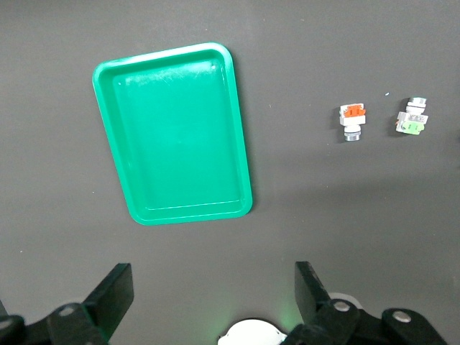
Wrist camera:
(1) how do i move the hand so it points straight at the green tray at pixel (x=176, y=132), left/right and up/down
Reply in plain English.
Solution: Shift 4.0 inches left and 4.4 inches up.
(2) Would the green tray remain out ahead of the end effector after it moves 8.8 inches forward?
Solution: Yes.
